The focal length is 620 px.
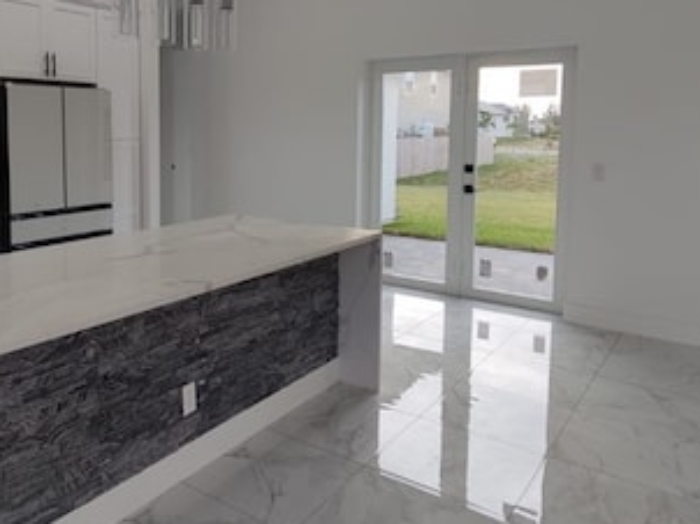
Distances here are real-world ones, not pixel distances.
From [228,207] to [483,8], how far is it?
2.97 metres

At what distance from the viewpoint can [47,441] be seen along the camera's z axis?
1.88 metres

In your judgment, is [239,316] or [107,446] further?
[239,316]

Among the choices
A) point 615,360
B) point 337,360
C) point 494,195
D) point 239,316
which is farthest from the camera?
point 494,195

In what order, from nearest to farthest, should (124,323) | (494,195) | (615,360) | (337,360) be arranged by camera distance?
1. (124,323)
2. (337,360)
3. (615,360)
4. (494,195)

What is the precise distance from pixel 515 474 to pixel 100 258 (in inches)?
74.5

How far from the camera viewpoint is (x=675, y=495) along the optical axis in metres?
2.84

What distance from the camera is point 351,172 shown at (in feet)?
17.7

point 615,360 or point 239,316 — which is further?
point 615,360

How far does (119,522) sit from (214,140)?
439 cm

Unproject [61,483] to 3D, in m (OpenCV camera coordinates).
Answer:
(-0.92, 0.69, 1.96)

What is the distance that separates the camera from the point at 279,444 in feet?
9.58

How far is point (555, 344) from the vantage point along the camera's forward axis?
14.6 ft

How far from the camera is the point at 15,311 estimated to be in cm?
164

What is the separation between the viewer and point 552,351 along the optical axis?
170 inches

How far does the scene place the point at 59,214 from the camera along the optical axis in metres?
4.02

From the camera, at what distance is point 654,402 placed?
3.67 m

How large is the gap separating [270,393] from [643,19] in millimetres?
3382

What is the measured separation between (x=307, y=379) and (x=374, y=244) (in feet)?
2.50

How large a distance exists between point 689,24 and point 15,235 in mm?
4487

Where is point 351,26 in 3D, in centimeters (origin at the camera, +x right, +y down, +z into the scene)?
(0, -202, 514)

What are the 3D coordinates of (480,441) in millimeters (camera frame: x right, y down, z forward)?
(538, 763, 3093)

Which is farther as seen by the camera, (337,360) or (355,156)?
(355,156)
